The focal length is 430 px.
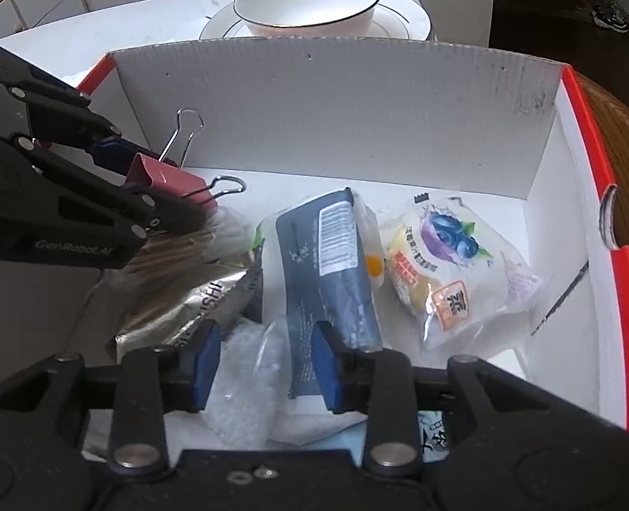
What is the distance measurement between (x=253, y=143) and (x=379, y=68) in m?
0.105

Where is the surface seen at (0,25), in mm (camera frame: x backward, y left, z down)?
(-802, 810, -599)

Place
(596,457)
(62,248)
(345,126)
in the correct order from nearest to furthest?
1. (596,457)
2. (62,248)
3. (345,126)

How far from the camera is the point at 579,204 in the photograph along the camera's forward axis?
0.171 meters

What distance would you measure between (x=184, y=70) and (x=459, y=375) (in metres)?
0.239

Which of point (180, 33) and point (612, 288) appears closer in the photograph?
point (612, 288)

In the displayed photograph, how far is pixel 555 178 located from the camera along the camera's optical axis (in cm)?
21.1

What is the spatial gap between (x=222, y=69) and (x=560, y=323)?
0.758ft

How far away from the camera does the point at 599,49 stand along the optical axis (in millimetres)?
1695

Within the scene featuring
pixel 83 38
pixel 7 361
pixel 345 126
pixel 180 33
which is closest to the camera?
pixel 7 361

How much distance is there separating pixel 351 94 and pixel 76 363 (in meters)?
0.210

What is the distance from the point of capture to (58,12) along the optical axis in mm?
1015

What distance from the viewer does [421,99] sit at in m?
0.232

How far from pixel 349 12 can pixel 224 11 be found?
13.8 cm

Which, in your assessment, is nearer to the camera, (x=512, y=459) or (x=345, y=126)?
(x=512, y=459)

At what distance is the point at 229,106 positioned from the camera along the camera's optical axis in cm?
26.4

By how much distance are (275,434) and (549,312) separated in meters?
0.144

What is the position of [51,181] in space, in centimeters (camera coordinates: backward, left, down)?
(-13.2, 9.2, -2.5)

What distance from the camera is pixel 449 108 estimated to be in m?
0.232

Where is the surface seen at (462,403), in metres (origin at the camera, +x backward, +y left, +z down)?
(-0.079, -0.029, 0.029)

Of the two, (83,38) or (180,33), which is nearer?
(180,33)

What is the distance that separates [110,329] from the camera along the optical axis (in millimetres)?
247

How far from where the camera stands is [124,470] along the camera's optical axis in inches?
2.03
